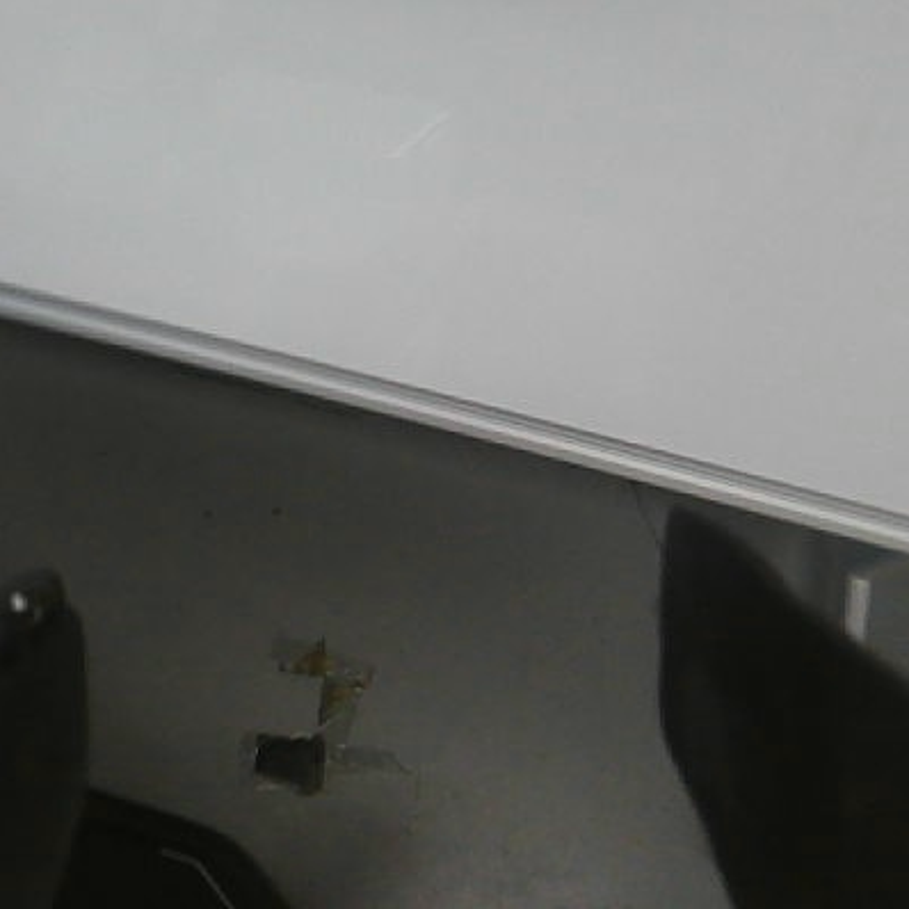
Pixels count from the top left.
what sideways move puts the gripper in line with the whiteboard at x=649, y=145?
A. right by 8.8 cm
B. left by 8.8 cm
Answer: A
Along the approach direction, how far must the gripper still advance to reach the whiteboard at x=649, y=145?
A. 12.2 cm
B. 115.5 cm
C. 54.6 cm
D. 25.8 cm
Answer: D
